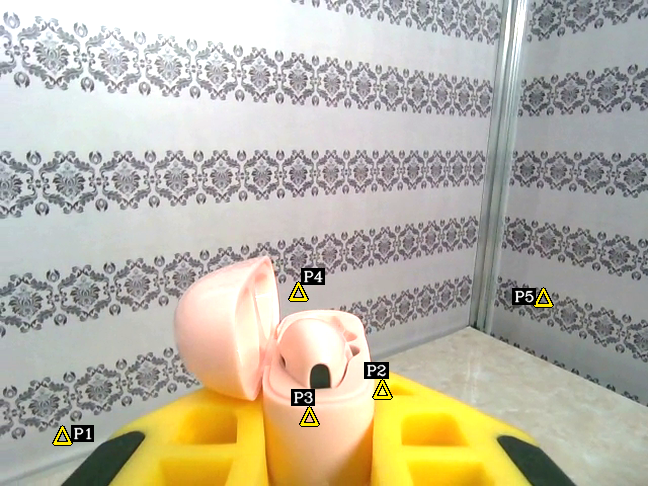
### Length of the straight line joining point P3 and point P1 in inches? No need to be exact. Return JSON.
{"estimate_in": 23}

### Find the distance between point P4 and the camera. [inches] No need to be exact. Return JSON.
{"estimate_in": 26}

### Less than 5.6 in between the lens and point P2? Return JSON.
{"estimate": true}

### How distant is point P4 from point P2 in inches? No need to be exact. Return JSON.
{"estimate_in": 23}

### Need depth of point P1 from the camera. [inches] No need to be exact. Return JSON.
{"estimate_in": 20}

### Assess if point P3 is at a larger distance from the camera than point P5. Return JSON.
{"estimate": false}

